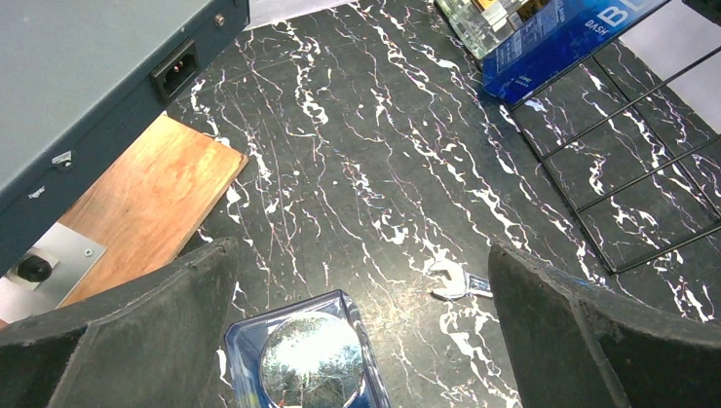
Q1. Please tell me the depth of the spot at x=285, y=1 as seen from the camera. Report lengths in cm.
A1. 62.0 centimetres

Q2. Please tell me the depth of the spot at x=564, y=111 as seen from the camera. Report lengths in cm.
A2. 60.8 centimetres

Q3. Please tell me the depth of the spot at x=178, y=58 as seen from the camera. Report lengths in cm.
A3. 21.7 centimetres

Q4. Please tell me the depth of the spot at x=258, y=338 as seen from the camera. Report lengths in cm.
A4. 16.3 centimetres

Q5. Please tell me the depth of the spot at x=399, y=310 as seen from the camera. Report lengths in cm.
A5. 45.5 centimetres

Q6. Please tell me the depth of the spot at x=140, y=62 as seen from the camera. Report lengths in cm.
A6. 19.7 centimetres

Q7. what depth is the spot at x=186, y=6 at
Report lengths in cm.
A7. 21.6 centimetres

